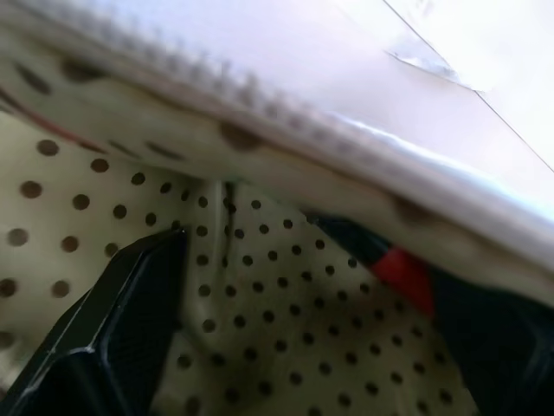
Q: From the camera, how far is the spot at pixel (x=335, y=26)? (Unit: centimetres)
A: 17.4
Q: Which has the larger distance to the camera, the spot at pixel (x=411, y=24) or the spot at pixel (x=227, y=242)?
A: spot at pixel (x=411, y=24)
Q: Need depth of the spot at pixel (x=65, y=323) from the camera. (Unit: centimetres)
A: 6.1
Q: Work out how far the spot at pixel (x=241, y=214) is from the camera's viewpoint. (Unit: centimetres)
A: 10.7
